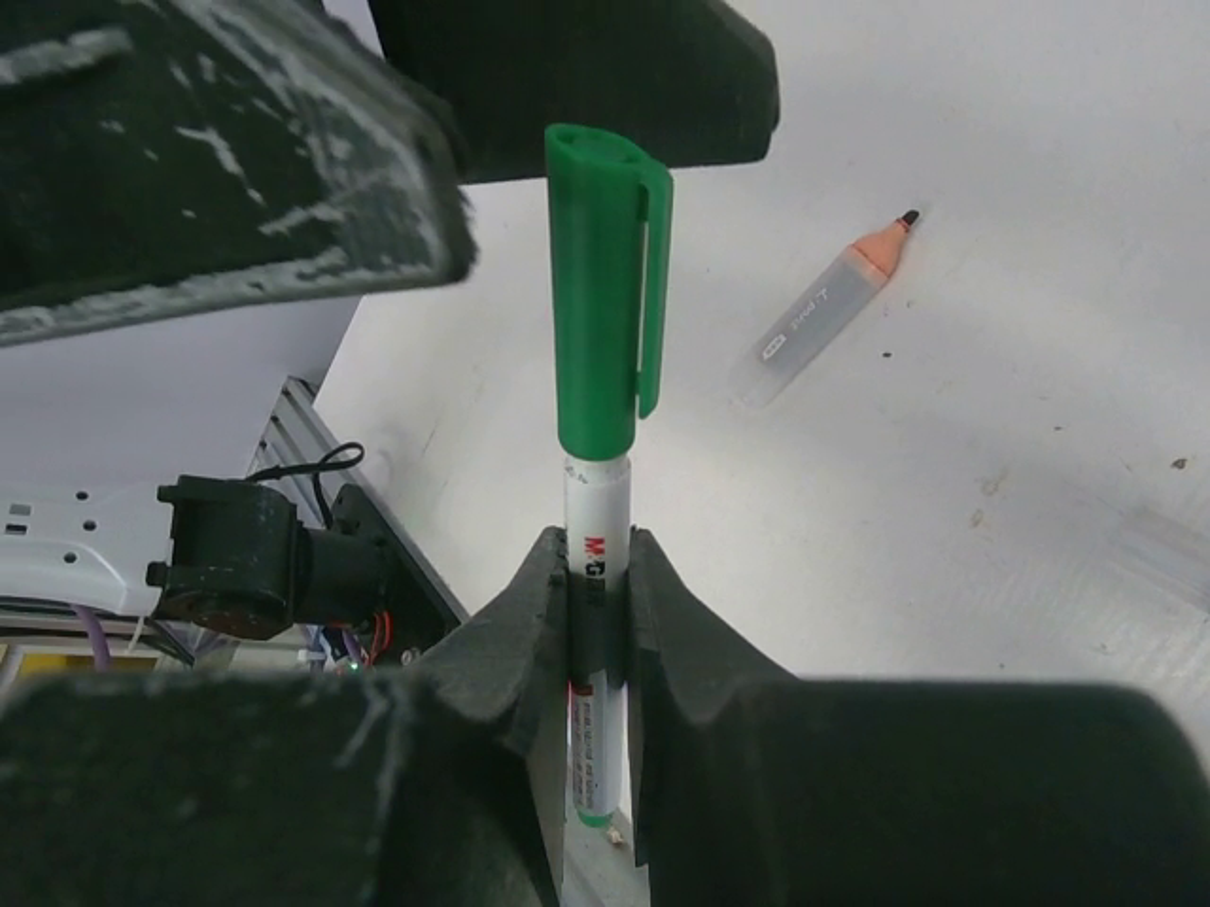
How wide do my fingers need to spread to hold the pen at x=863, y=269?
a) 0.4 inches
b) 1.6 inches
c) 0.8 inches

c

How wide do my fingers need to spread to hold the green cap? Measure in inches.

0.5 inches.

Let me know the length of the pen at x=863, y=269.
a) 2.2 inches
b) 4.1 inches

b

